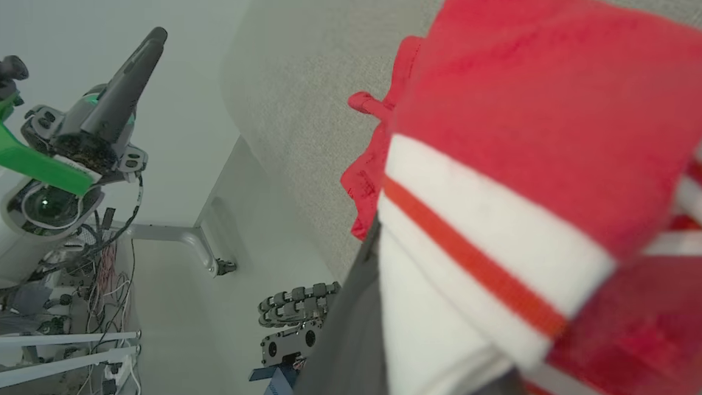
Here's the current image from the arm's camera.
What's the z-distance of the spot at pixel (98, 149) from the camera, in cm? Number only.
33

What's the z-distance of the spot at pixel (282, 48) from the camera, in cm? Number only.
41

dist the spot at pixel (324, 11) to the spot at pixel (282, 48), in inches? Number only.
3

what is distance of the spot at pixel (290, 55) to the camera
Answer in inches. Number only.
15

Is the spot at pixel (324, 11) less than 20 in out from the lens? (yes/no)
Yes.

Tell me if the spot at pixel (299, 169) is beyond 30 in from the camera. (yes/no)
No.

